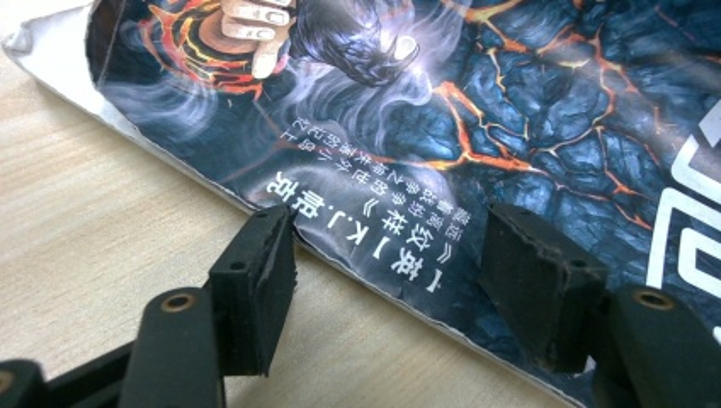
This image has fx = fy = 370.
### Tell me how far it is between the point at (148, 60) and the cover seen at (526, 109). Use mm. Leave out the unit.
118

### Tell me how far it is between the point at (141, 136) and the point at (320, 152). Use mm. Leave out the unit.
49

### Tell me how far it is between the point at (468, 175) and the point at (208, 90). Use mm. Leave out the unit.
79

